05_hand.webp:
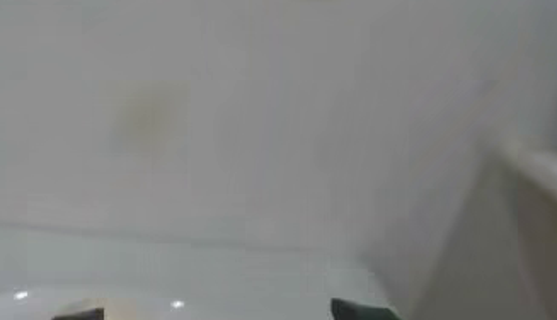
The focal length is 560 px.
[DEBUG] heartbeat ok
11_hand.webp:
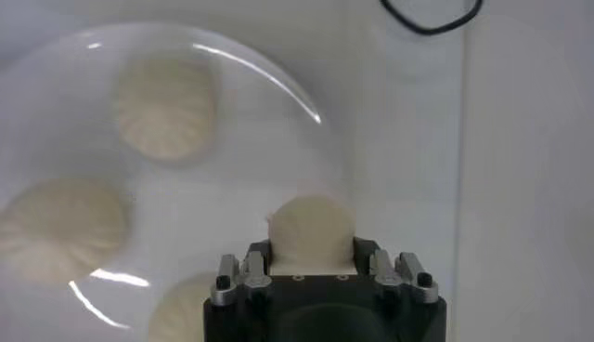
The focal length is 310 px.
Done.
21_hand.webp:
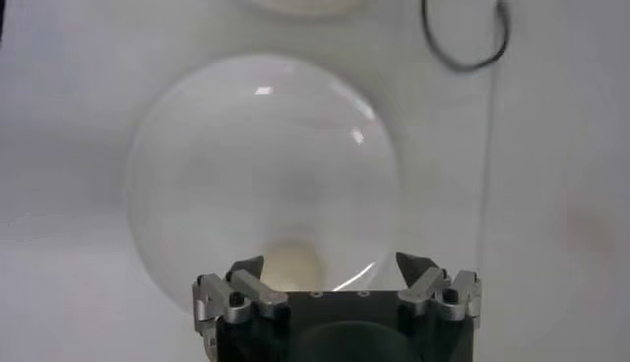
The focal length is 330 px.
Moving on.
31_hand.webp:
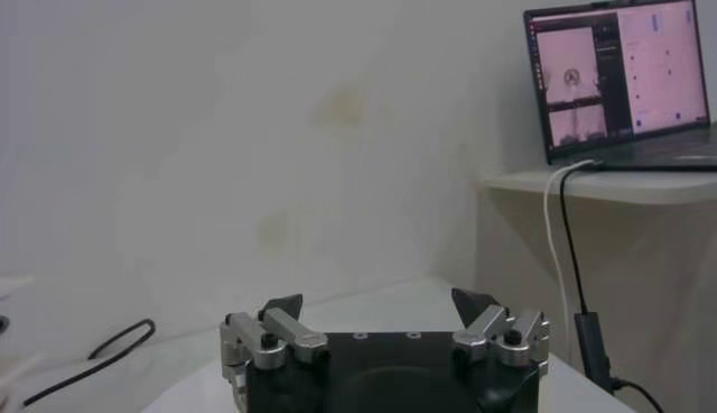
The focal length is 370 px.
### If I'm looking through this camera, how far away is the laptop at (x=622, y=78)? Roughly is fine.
0.66 m.

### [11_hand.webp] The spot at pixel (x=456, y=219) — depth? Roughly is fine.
0.36 m.

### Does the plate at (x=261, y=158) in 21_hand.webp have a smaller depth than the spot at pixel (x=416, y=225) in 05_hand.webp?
Yes.

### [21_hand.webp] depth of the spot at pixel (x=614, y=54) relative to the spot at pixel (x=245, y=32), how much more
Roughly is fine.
0.16 m.

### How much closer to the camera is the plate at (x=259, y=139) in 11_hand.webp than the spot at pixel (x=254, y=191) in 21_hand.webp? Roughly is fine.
0.10 m.

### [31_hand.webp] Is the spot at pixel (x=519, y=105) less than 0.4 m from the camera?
No.

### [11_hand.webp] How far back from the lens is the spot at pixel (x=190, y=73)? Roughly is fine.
0.26 m.

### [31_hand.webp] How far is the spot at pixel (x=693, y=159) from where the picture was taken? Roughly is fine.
0.42 m.

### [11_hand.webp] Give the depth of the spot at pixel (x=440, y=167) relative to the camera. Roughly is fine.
0.35 m.

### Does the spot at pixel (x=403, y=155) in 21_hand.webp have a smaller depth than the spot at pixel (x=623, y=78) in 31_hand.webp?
Yes.

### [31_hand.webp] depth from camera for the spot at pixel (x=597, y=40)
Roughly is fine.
0.64 m.

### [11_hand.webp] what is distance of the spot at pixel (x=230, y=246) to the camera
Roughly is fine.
0.28 m.

